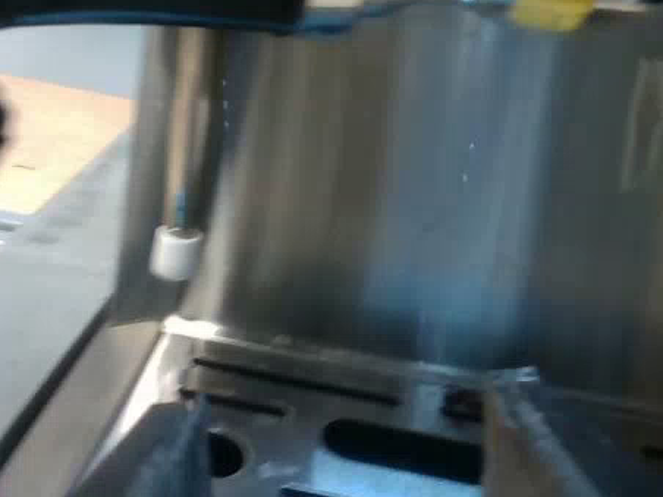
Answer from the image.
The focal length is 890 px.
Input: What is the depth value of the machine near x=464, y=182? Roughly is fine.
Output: 11in
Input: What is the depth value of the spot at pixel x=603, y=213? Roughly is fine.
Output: 11in
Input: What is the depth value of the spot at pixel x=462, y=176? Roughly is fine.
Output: 11in
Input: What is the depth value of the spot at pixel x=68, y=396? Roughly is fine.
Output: 11in
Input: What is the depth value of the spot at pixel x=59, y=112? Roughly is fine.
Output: 24in
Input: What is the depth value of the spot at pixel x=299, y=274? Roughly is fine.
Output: 11in
